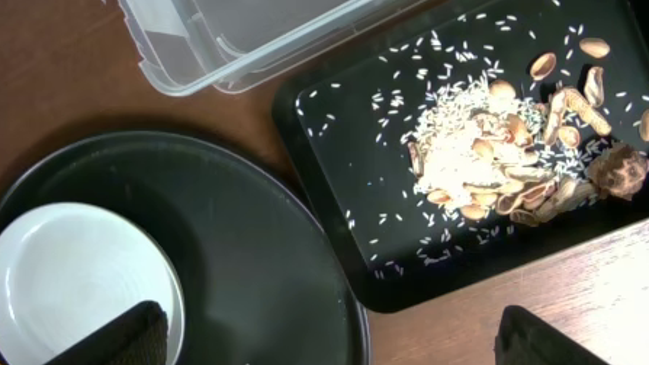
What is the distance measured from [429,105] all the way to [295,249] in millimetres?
156

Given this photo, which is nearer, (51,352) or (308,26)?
(308,26)

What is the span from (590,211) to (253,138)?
10.28 inches

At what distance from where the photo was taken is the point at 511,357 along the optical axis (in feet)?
0.291

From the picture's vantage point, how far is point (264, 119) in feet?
1.230

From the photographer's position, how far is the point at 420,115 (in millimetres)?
354

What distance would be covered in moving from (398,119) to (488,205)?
0.308 ft

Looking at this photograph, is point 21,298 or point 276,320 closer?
point 276,320

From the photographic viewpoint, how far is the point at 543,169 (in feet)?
1.131

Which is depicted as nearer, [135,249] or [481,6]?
[481,6]

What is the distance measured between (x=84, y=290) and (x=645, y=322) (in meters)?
0.463

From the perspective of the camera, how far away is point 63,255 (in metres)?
0.420

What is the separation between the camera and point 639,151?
33.4 centimetres

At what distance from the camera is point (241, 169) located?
38.1 cm

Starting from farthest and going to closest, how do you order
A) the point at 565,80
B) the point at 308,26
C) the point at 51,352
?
the point at 51,352
the point at 565,80
the point at 308,26

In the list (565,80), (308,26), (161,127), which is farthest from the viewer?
(161,127)

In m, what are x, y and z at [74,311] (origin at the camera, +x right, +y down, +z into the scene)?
(-0.225, 0.116, 0.431)

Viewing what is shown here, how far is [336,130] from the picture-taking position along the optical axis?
36.6 centimetres

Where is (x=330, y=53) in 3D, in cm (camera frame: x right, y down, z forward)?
(0.4, -9.8, 35.4)

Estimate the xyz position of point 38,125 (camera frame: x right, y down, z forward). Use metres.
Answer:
(-0.249, -0.049, 0.407)

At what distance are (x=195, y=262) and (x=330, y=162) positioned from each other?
0.145 metres

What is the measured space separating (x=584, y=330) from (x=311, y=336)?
21.6cm

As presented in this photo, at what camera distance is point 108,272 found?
1.369 feet
